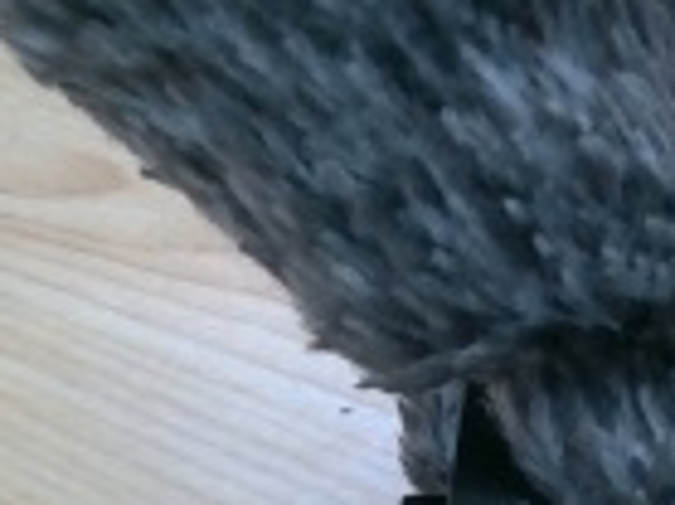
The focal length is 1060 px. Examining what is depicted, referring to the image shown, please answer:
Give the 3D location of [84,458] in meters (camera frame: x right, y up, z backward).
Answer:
(-0.042, -0.035, -0.188)

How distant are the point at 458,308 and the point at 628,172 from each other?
0.049ft

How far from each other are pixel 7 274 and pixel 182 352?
0.043 m

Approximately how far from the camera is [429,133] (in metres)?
0.071

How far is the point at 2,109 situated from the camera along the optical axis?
24.4 centimetres

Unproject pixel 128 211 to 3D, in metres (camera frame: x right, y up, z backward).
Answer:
(-0.038, 0.007, -0.217)

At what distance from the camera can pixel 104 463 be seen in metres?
0.186

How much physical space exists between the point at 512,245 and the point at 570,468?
0.056ft

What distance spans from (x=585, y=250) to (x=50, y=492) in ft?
0.455

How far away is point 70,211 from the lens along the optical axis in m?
0.222

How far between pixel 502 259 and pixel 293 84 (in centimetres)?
1.7

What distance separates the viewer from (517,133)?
0.069 meters

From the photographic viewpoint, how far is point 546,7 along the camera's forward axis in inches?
2.71

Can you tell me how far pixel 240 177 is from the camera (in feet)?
0.245

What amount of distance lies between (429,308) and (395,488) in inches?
3.87

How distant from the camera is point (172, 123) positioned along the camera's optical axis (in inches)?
2.94

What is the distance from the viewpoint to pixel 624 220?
69 mm

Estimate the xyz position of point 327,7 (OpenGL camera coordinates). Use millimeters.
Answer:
(0, 15, -69)
